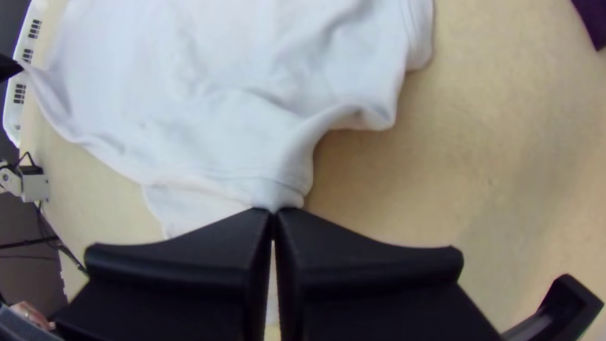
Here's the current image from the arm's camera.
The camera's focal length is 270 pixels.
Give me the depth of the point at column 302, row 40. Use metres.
0.173
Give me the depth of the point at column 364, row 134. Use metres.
0.180
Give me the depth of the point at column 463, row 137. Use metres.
0.159
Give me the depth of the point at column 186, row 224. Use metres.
0.213
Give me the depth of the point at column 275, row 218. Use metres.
0.094
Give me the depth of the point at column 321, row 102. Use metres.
0.175
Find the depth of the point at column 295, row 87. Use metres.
0.178
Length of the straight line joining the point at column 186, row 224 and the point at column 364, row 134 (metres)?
0.161
